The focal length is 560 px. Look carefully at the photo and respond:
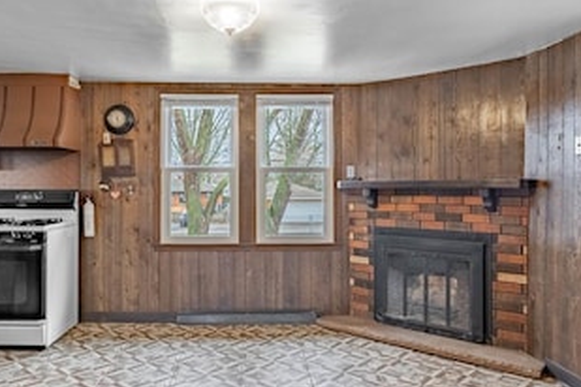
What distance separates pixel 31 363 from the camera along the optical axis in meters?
4.03

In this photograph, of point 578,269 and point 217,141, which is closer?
point 578,269

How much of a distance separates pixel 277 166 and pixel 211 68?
120cm

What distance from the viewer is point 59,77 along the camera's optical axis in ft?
15.7

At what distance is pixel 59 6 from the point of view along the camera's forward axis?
2.96m

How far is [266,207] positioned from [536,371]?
2.62 m

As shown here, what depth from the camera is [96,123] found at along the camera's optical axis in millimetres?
5163

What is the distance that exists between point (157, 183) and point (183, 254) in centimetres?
72

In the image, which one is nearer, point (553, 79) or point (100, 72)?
point (553, 79)

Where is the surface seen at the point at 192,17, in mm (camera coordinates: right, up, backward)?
(-565, 1004, -3181)

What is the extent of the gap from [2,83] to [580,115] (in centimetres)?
446

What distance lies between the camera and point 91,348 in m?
4.40

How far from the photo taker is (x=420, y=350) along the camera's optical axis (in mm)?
4466

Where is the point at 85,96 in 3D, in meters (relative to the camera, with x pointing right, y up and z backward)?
(-1.92, 0.90, -5.14)

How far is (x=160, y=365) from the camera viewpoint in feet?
13.3

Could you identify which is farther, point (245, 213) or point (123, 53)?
point (245, 213)

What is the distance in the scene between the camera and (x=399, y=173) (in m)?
5.12

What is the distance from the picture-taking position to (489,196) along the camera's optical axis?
4429 millimetres

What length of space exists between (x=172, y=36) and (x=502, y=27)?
2053 millimetres

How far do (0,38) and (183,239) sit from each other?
241 centimetres

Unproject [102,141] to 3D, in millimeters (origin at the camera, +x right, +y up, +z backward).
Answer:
(-1760, 483, -5153)
